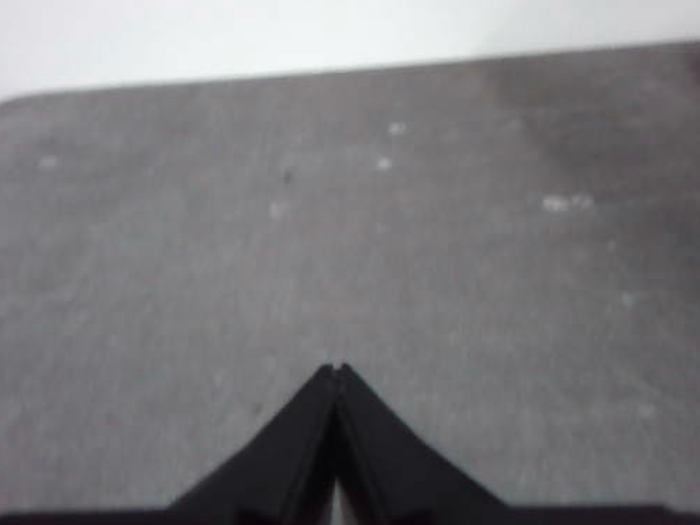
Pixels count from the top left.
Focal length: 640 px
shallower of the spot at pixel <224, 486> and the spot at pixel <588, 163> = The spot at pixel <224, 486>.
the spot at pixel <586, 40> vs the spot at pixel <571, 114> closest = The spot at pixel <571, 114>.
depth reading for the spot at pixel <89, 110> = 660 mm.
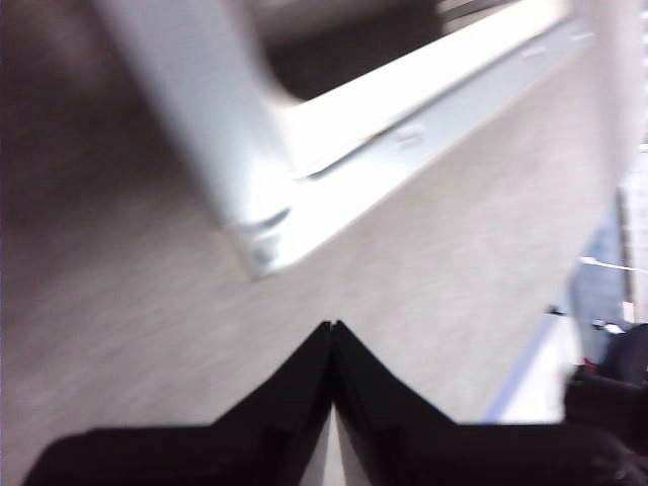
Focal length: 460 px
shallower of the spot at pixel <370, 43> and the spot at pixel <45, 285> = The spot at pixel <45, 285>.
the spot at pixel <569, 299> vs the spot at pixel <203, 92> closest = The spot at pixel <203, 92>.
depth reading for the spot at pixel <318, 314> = 210 mm.
